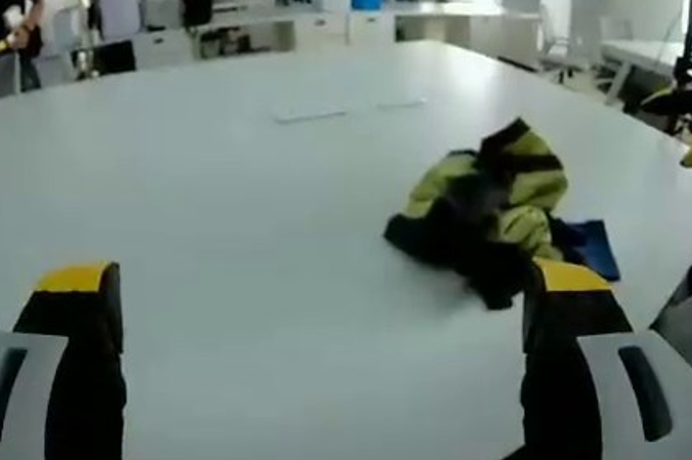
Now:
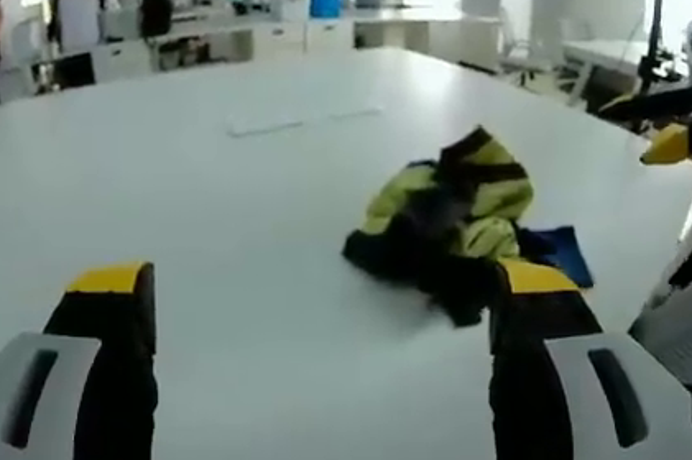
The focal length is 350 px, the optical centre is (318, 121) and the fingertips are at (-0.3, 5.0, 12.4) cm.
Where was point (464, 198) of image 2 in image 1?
[502, 185]
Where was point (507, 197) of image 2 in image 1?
[541, 188]
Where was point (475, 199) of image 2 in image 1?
[512, 188]
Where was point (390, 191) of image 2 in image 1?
[432, 177]
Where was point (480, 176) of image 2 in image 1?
[518, 166]
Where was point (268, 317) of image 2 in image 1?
[309, 297]
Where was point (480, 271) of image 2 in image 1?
[514, 258]
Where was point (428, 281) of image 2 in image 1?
[464, 266]
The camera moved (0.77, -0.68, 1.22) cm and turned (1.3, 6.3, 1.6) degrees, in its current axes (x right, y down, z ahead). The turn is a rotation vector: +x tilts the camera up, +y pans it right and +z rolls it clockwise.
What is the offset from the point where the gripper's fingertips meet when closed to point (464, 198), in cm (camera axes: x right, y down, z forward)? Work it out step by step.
Same point in image 1: (502, 185)
Lens distortion: too large to triangulate
Depth ≈ 29.0 cm
Right of the camera ≈ 13.2 cm
Down from the camera ≈ 6.9 cm
From the fingertips = (right, down, depth) − fingertips = (13.2, 6.9, 29.0) − (-0.3, 5.0, 12.4) = (13.5, 1.9, 16.6) cm
Would closing now pinch that exact spot? no
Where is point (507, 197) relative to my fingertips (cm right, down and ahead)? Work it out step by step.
Same point in image 1: (541, 188)
Lens distortion: too large to triangulate
Depth ≈ 28.3 cm
Right of the camera ≈ 17.4 cm
Down from the camera ≈ 7.0 cm
From the fingertips = (right, down, depth) − fingertips = (17.4, 7.0, 28.3) − (-0.3, 5.0, 12.4) = (17.7, 2.0, 15.9) cm
Would closing now pinch that exact spot? no
